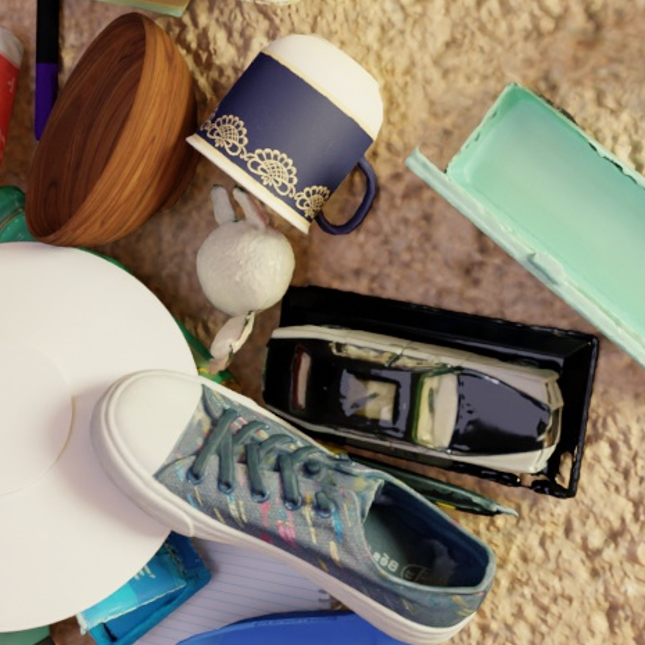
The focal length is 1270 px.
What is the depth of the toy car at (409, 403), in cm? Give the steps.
Edge pixels: (264, 360), (588, 418)
Physical span ≈ 18.1 cm
Apparent span = √((588 − 264)² + (418 − 360)²) = 329 px
Distance = focal length × physical span ÷ apparent span = 1270 × 18.1 ÷ 329 = 69.9 cm
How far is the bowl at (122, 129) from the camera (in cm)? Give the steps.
Edge pixels: (152, 19), (41, 242)
Physical span ≈ 15.0 cm
Apparent span = √((152 − 41)² + (242 − 19)²) = 249 px
Distance = focal length × physical span ÷ apparent span = 1270 × 15.0 ÷ 249 = 76.5 cm
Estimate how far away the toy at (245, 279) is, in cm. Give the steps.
Edge pixels: (216, 185), (216, 375)
Physical span ≈ 11.1 cm
Apparent span = 375 − 185 = 190 px
Distance = focal length × physical span ÷ apparent span = 1270 × 11.1 ÷ 190 = 74.2 cm
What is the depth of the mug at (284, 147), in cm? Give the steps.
Edge pixels: (236, 81), (376, 197)
Physical span ≈ 10.2 cm
Apparent span = √((376 − 236)² + (197 − 81)²) = 182 px
Distance = focal length × physical span ÷ apparent span = 1270 × 10.2 ÷ 182 = 71.2 cm
